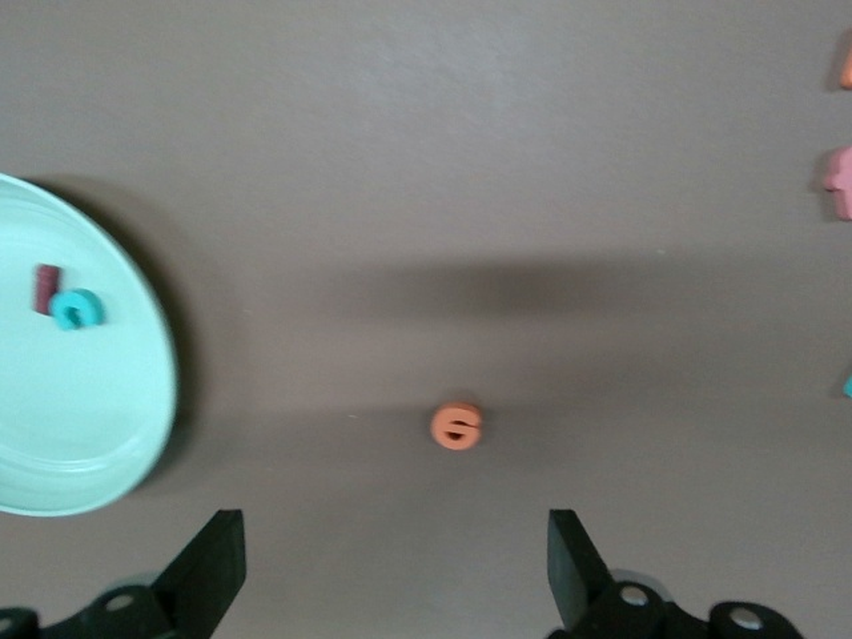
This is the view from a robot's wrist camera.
[request] How much more must the gripper move forward for its fingers to be level with the green plate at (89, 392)? (Unit: millimeters) Reply in plain English.
[reply] Measured along the approach axis, the fingertips are short of the green plate by 132 millimetres.
[request] How far do I shift left or right to line up with the green plate? (Unit: millimeters) Reply in plain English.
[reply] The TCP must translate sideways to align with the green plate, by 187 millimetres left.
[request] Vertical misalignment, gripper frame, to the green plate: how much and which way? (Unit: millimeters) Reply in plain English.
[reply] Viewed through the wrist-mounted camera, the green plate is displaced vertically from the gripper's boresight by 12 millimetres up.
